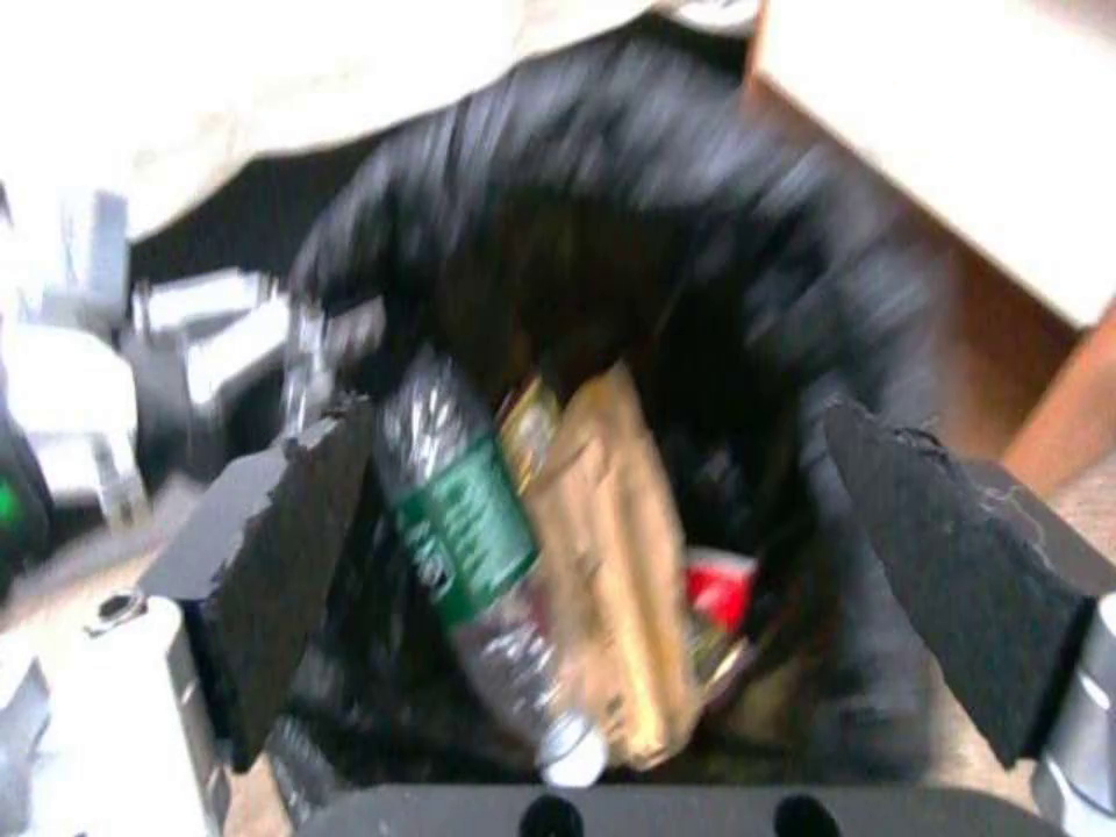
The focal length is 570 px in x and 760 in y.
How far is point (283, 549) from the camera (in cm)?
9.0
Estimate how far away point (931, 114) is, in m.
0.448
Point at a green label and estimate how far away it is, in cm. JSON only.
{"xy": [463, 527], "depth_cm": 28.1}
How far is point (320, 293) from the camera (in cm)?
26.0
